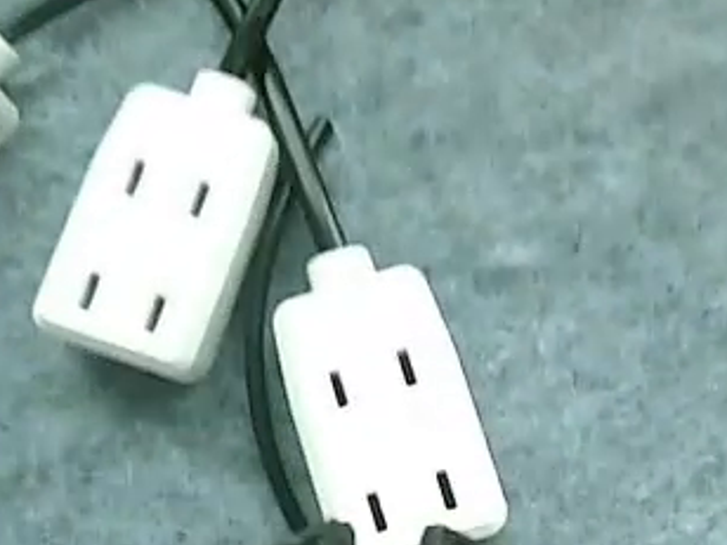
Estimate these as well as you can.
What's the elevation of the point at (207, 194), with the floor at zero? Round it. 2 cm.
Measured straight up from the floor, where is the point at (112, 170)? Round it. 2 cm.
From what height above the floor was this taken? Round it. 19 cm.
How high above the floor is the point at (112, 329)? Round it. 2 cm.
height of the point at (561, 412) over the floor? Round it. 0 cm.
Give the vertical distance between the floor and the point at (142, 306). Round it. 2 cm.
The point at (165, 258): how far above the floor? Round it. 2 cm.
